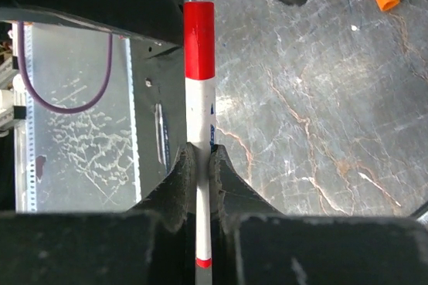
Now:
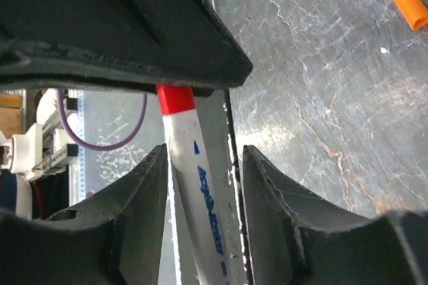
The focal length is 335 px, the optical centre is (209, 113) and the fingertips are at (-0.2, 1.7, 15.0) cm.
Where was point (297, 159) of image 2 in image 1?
[266, 124]
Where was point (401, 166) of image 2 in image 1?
[361, 131]
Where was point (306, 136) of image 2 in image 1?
[276, 103]
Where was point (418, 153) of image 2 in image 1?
[376, 120]
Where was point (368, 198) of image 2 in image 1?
[330, 159]
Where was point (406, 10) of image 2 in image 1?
out of view
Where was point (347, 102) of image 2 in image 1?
[317, 73]
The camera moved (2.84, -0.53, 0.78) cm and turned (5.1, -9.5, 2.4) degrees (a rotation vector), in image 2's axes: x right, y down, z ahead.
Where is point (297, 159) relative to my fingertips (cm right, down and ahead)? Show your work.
In image 1: (266, 124)
Lens distortion: small
With the camera's turn undone = (266, 124) rotated by (-5.1, 9.5, -2.4) degrees = (327, 151)
Disparity in x = 327 − 297 = 30 px
Pixels from centre = 327 − 209 = 118 px
Depth = (focal length × move right − pixels from centre × move ahead) / disparity = (335 × 2.84 − 118 × 0.78) / 30 = (951.4 − 92.04) / 30 = 859.36 / 30 = 28.6 cm
Right of the camera = (x − centre x) × depth / focal length = (297 − 209) × 28.6 / 335 = 7.5 cm
Down from the camera = (y − centre y) × depth / focal length = (159 − 113) × 28.6 / 335 = 3.9 cm
Offset = (right, down, depth) − fingertips = (7.5, 3.9, 28.6) − (-0.2, 1.7, 15.0) = (7.7, 2.2, 13.6) cm
Would closing now pinch that exact spot? no
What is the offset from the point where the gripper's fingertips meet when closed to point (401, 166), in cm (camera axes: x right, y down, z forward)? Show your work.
In image 1: (361, 131)
Lens distortion: small
With the camera's turn undone = (361, 131) rotated by (-5.1, 9.5, -2.4) degrees = (437, 156)
Disparity in x = 437 − 401 = 36 px
Pixels from centre = 437 − 209 = 228 px
Depth = (focal length × move right − pixels from centre × move ahead) / disparity = (335 × 2.84 − 228 × 0.78) / 36 = (951.4 − 177.84) / 36 = 773.56 / 36 = 21.5 cm
Right of the camera = (x − centre x) × depth / focal length = (401 − 209) × 21.5 / 335 = 12.3 cm
Down from the camera = (y − centre y) × depth / focal length = (166 − 113) × 21.5 / 335 = 3.4 cm
Offset = (right, down, depth) − fingertips = (12.3, 3.4, 21.5) − (-0.2, 1.7, 15.0) = (12.5, 1.7, 6.5) cm
Would closing now pinch that exact spot? no
